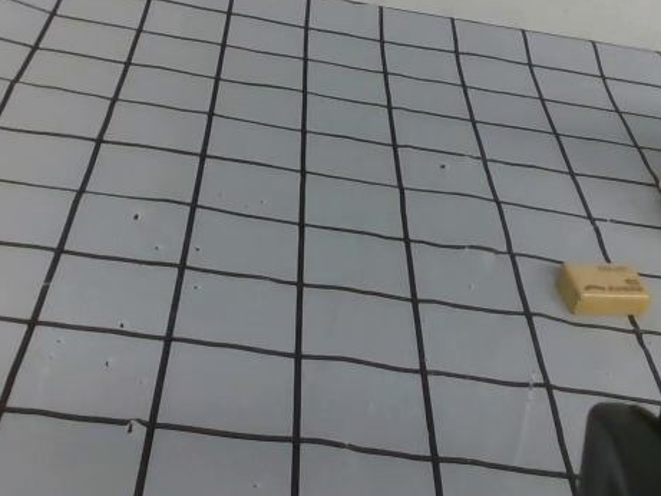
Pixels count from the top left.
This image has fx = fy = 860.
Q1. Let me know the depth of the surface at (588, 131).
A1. 520mm

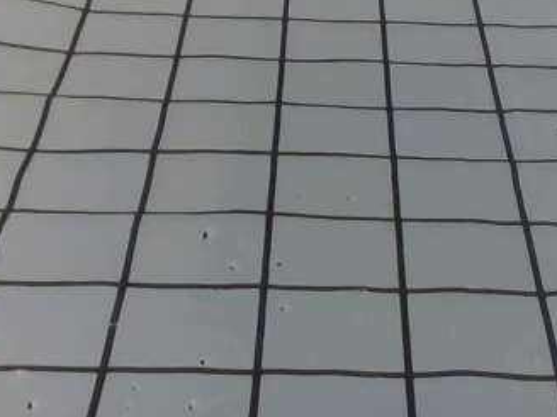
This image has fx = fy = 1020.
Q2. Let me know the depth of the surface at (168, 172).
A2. 419mm

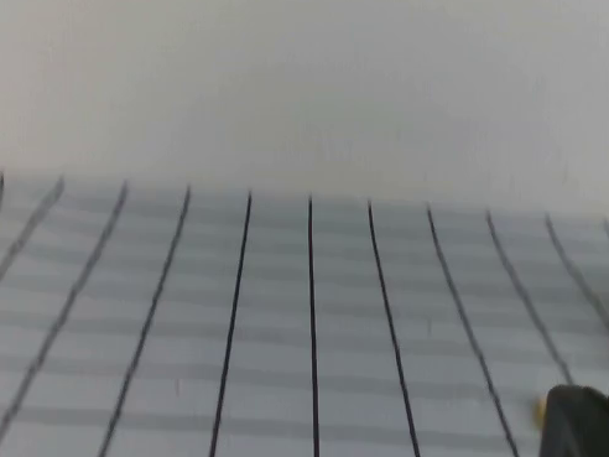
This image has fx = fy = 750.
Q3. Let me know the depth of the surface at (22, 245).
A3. 491mm

